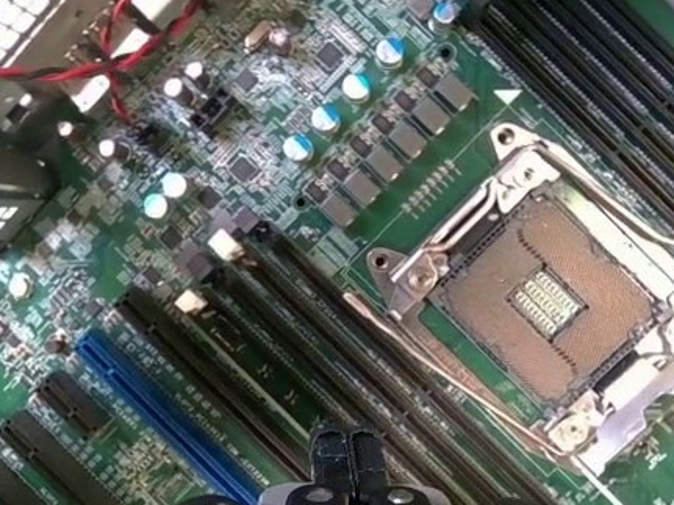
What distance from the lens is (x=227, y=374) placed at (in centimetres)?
20.4

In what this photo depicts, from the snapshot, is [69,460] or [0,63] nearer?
[0,63]

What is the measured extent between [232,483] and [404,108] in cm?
13.4

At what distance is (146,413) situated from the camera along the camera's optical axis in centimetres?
19.7

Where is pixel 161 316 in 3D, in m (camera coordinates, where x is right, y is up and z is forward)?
(-0.058, -0.021, 0.201)

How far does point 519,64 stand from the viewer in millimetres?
196

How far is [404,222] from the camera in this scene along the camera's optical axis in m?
0.203

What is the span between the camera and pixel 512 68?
0.653 feet

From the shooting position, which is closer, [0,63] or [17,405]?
[0,63]

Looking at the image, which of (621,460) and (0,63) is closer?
(0,63)

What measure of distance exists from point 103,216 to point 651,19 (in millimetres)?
187

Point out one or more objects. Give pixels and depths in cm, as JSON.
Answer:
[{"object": "open processor socket", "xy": [551, 299], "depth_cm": 20.2}]

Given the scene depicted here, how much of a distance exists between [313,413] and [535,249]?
0.294 ft

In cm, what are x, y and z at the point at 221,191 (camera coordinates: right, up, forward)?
(-3.9, 2.0, 20.4)

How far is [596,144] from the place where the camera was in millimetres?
196

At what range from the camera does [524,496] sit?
20.3 cm

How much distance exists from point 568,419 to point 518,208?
7.0 cm

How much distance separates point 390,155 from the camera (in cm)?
19.6
